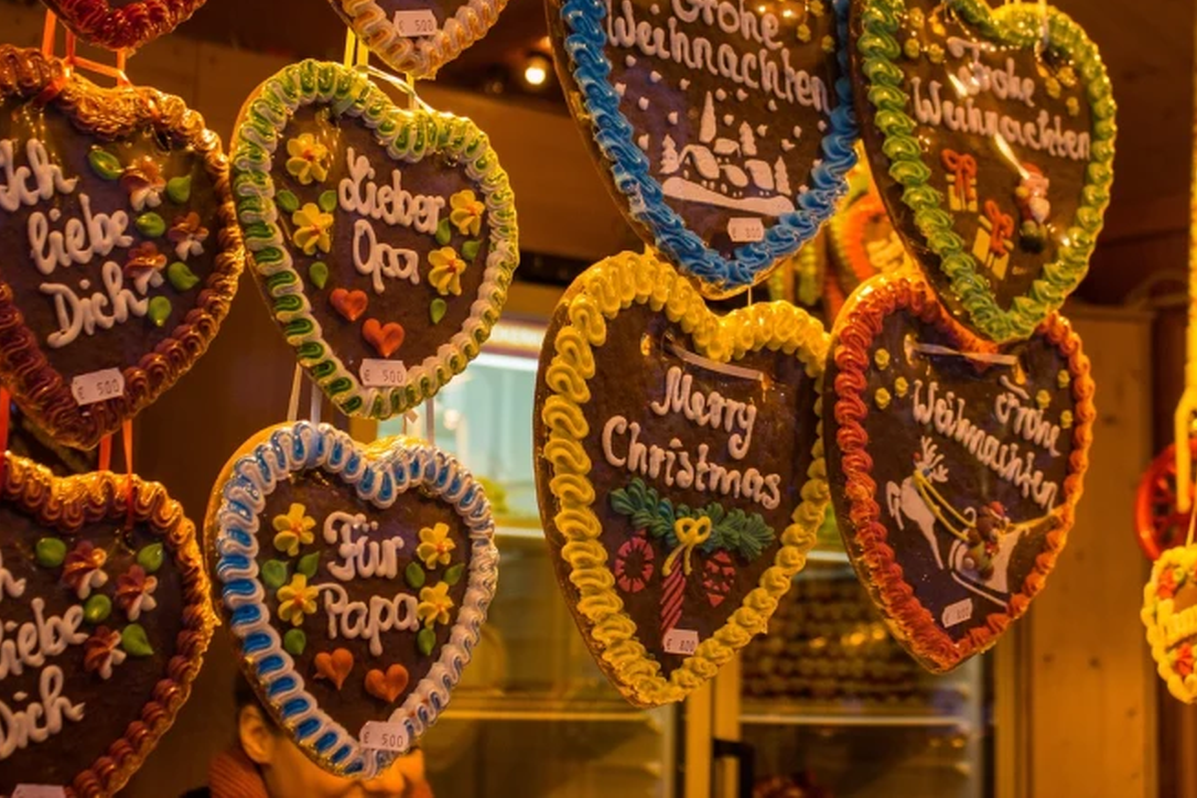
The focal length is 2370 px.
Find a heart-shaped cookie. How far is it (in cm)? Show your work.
Position in the image: (674, 471)
Edge pixels: (674, 269), (678, 698)
Apparent size = √((678 − 674)² + (698 − 269)²) = 429 px
True size ≈ 19.0 cm
Distance from the camera = focal length × true size ÷ apparent size = 2370 × 19.0 ÷ 429 = 105.0 cm
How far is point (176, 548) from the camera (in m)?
0.943
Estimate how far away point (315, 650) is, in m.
0.955
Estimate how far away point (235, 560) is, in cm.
93.5
